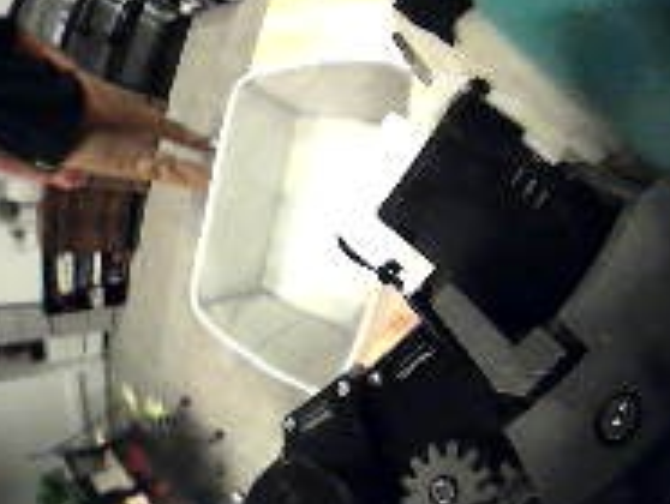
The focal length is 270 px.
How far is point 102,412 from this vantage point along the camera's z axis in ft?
8.115

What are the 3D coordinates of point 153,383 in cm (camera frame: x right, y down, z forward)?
(-157.4, 131.0, 205.3)

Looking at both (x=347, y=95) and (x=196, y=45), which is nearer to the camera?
(x=347, y=95)

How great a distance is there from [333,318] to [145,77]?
264.3 centimetres

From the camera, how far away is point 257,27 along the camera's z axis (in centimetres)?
130.2

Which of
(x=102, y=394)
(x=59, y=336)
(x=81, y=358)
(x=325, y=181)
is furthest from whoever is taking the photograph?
(x=102, y=394)

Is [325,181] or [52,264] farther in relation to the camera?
[52,264]

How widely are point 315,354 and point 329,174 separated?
0.867ft

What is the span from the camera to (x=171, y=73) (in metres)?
1.663

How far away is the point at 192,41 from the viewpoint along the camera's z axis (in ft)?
5.127

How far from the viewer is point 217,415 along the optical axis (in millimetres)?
1712

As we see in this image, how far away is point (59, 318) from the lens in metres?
1.636

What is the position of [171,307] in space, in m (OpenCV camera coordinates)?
(-1.208, 0.473, 1.819)

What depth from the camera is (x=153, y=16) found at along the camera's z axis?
4.816 ft

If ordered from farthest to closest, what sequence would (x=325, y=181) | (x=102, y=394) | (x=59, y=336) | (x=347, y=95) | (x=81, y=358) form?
(x=102, y=394) → (x=81, y=358) → (x=59, y=336) → (x=325, y=181) → (x=347, y=95)

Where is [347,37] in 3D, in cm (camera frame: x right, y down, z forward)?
(4.2, -36.0, 38.2)

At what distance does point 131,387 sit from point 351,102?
3376 millimetres

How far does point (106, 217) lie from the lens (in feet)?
5.401

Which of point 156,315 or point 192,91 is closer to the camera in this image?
point 192,91

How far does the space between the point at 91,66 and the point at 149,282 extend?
1926 millimetres

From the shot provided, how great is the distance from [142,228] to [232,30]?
1.795 meters

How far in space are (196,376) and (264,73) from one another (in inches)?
82.27

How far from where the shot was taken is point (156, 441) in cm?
185.3
